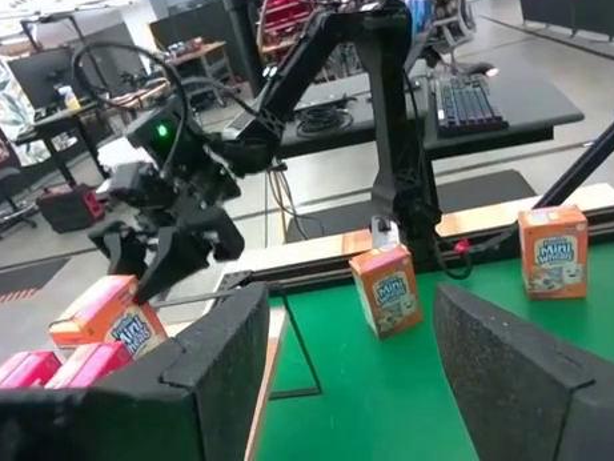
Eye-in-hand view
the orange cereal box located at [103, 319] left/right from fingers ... 7.5 in left
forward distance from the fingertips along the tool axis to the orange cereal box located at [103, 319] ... 8.7 in
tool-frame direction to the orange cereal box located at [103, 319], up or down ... down
